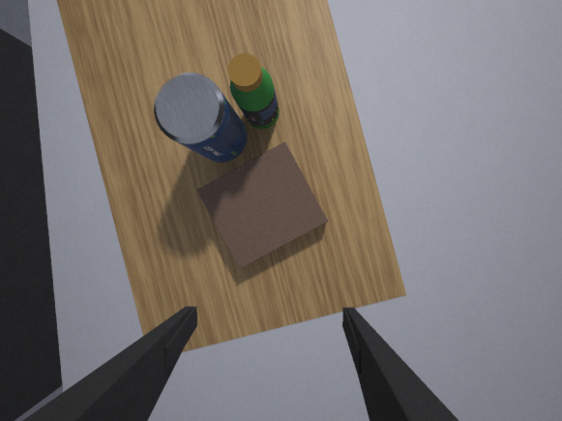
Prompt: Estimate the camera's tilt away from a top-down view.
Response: approx. 4 degrees

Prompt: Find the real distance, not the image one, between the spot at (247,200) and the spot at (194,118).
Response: approx. 0.124 metres

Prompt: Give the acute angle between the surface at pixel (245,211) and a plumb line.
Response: approx. 90 degrees

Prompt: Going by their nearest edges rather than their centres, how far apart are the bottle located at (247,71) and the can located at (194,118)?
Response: approx. 0.006 metres

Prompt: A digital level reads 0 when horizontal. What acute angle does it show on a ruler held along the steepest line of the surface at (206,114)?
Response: approx. 0 degrees

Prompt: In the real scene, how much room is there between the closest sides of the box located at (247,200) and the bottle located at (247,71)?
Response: approx. 0.031 metres

